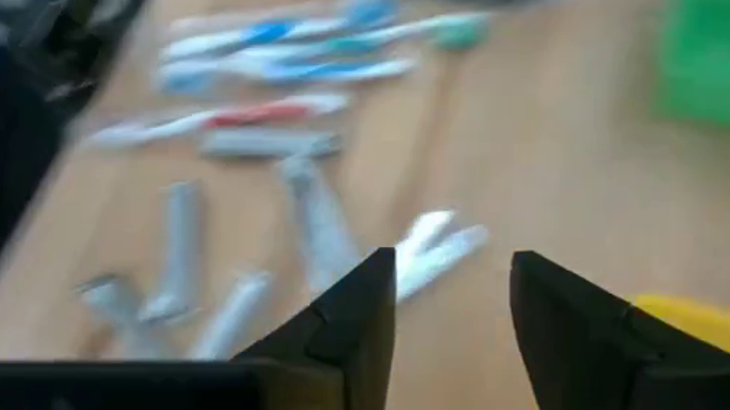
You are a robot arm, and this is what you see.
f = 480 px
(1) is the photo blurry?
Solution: yes, quite blurry
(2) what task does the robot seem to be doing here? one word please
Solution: sorting
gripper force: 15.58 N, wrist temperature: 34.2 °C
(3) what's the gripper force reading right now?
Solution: 15.58 N
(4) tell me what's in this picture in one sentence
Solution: it's a blurry view past two black gripper fingers of a wooden-looking surface with several silvery-grey items, some long thin things that look like toothbrushes, and bits of something green and something yellow at the right.
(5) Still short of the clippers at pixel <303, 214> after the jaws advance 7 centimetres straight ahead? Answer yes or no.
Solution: yes
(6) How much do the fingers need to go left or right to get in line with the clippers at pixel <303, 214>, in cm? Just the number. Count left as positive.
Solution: +6.7
